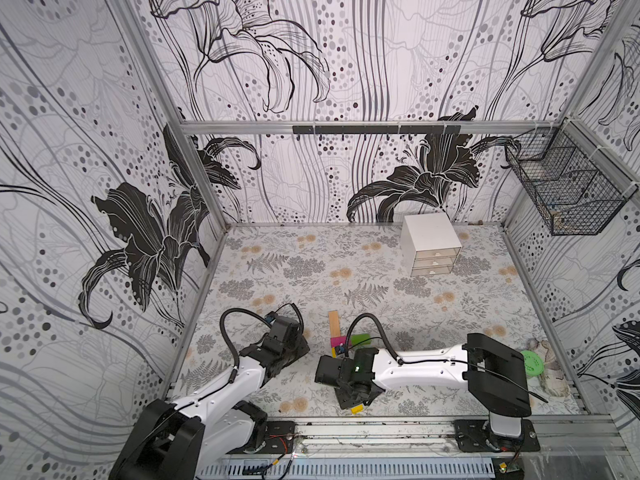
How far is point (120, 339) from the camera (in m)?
0.730
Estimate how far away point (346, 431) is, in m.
0.770
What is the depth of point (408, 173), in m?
1.096
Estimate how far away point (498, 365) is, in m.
0.498
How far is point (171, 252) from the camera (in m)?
0.926
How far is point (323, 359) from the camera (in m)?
0.644
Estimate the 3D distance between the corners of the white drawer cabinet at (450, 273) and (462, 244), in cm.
14.3
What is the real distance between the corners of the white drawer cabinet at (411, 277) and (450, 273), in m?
0.149
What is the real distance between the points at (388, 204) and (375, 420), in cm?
77.1
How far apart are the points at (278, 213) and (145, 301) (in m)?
0.579
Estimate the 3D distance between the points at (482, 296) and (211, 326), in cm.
90.1
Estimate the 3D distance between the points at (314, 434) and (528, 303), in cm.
78.4
